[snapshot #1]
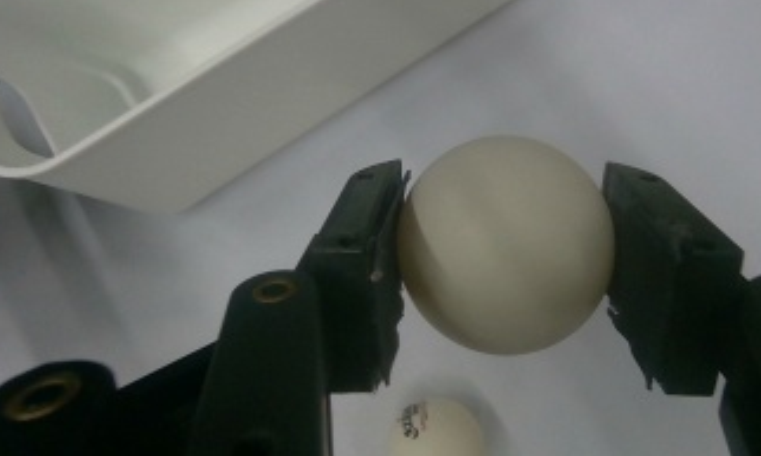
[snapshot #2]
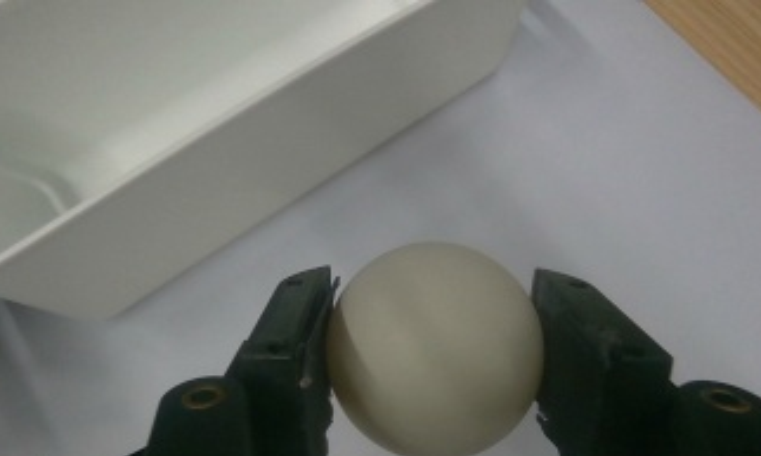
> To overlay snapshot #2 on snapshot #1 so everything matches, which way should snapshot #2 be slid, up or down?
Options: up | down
up
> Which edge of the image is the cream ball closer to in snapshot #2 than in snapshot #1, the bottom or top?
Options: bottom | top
bottom
